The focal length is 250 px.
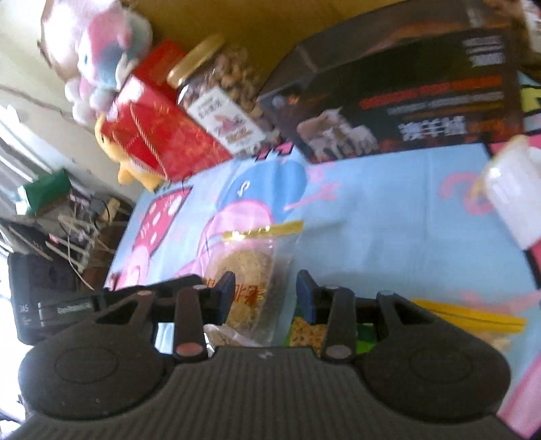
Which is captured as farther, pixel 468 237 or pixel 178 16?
pixel 178 16

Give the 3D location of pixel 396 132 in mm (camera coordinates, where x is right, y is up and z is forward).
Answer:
(93, 59, 153)

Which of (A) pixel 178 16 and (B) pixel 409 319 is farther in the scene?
(A) pixel 178 16

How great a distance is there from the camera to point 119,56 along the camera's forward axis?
0.259 m

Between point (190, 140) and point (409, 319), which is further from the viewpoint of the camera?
point (190, 140)

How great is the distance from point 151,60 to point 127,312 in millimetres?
332

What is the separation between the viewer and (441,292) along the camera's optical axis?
102mm

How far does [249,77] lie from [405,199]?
217 millimetres

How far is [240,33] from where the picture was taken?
296mm

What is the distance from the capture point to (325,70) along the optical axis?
0.139 m

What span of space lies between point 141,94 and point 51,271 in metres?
0.614

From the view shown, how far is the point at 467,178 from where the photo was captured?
0.384ft

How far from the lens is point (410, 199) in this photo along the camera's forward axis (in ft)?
0.467

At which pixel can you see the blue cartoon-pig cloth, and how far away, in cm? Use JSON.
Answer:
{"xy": [372, 220], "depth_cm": 15.6}

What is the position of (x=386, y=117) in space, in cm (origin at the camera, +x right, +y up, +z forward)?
(8.2, 6.7, 14.7)

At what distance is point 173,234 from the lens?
36.7cm

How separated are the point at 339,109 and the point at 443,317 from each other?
14.7cm

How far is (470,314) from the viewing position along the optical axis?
0.083m
